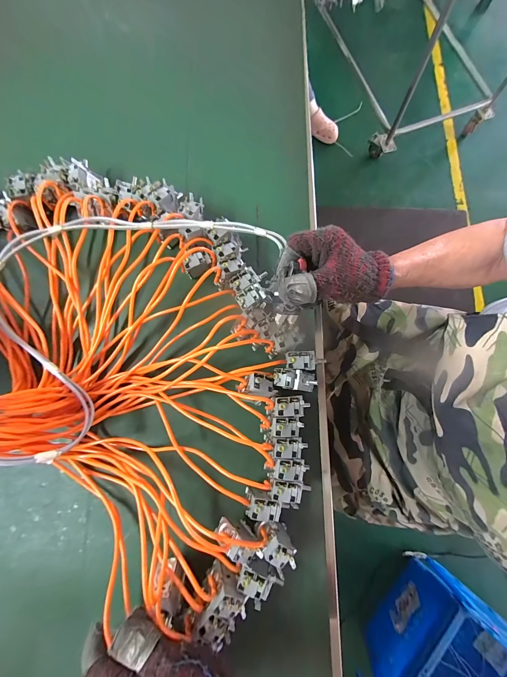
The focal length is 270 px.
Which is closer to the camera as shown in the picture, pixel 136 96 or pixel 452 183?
pixel 136 96

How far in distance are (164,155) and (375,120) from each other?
1021 millimetres

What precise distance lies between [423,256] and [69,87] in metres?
0.725

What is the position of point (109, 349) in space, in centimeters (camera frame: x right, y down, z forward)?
(-19.6, 1.7, 40.6)

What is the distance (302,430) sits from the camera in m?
0.360

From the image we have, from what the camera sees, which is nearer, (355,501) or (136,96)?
(355,501)

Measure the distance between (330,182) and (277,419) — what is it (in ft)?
4.237

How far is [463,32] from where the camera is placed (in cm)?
137.2

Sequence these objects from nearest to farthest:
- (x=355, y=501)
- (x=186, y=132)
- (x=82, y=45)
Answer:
(x=355, y=501) < (x=82, y=45) < (x=186, y=132)

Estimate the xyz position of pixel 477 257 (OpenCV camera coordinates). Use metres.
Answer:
(0.284, -0.100, 0.312)

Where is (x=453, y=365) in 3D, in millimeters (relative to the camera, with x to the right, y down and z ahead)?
(217, 30, 269)

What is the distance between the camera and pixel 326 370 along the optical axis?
0.450 metres

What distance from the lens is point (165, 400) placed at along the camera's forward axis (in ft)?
1.192

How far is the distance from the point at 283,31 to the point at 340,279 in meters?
0.800

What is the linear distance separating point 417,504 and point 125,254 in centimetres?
55.7

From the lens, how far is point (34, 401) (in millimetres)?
341

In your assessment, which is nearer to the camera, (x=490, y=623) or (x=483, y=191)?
(x=490, y=623)

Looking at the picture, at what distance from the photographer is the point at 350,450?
41.6cm

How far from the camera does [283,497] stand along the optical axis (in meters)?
0.319

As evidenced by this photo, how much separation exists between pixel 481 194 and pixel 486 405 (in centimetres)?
160.7

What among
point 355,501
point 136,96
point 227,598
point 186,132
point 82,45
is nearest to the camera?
point 227,598

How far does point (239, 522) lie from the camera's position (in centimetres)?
34.3

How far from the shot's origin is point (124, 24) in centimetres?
53.4
